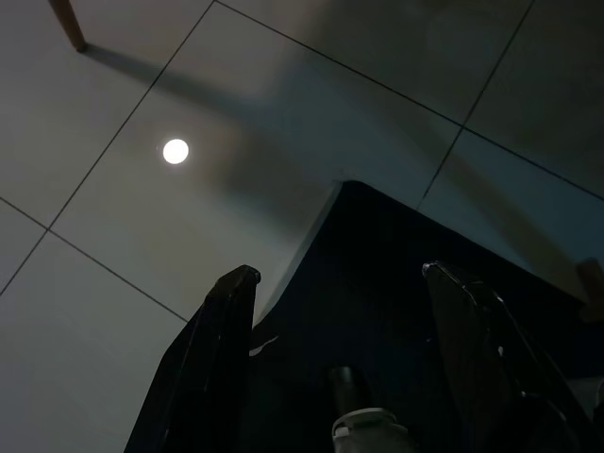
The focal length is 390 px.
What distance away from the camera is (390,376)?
2.057 ft

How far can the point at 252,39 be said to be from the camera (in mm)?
782

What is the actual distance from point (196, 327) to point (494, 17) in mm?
974

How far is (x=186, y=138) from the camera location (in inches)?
28.35

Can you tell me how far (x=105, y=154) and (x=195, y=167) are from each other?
0.576 ft

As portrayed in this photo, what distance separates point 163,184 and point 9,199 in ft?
0.927

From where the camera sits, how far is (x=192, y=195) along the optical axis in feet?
2.261

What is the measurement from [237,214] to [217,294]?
1.968 feet

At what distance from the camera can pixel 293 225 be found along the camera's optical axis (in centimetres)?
68.0

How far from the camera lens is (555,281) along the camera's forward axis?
67.2 centimetres

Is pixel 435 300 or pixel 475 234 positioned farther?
pixel 475 234

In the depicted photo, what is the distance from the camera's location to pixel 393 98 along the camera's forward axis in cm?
75.9

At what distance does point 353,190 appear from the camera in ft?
2.292

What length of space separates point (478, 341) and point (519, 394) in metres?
0.015

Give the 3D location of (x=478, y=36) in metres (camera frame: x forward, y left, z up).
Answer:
(0.812, -0.364, 0.393)

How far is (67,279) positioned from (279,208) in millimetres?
388

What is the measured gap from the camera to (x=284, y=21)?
2.616 ft

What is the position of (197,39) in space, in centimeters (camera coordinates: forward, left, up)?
(77.5, 22.5, 37.0)

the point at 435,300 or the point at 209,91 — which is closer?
the point at 435,300

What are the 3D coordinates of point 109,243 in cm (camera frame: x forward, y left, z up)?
(66.7, 35.0, -4.0)
